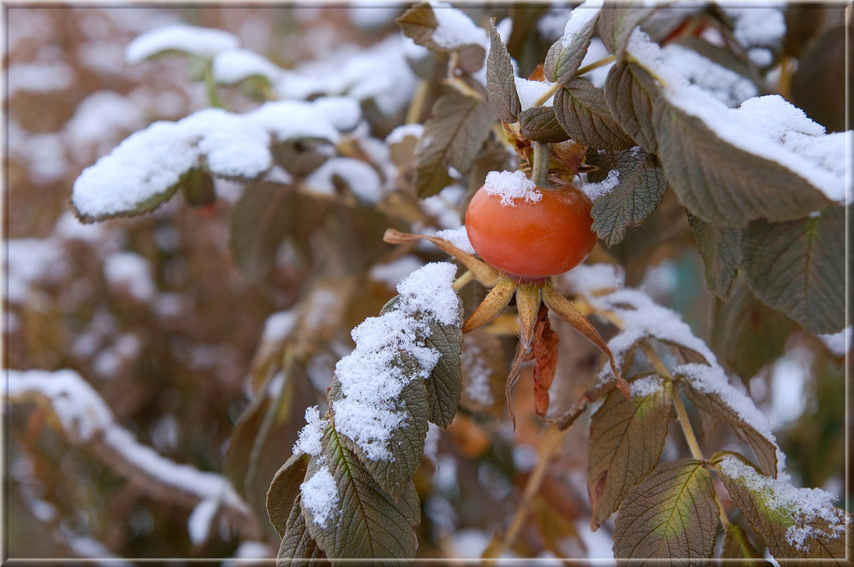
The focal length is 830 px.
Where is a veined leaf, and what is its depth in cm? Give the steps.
Location: (625, 443)
Edge pixels: (591, 524), (656, 376)
Size in the image = √((656 − 591)² + (524 − 376)²) = 162 px
Real size ≈ 3.2 cm
Distance from the camera = focal length × real size ÷ size in the image = 830 × 3.2 ÷ 162 = 16.4 cm
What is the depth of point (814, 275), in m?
0.138
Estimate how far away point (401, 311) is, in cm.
15.4
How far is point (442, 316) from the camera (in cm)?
15.3
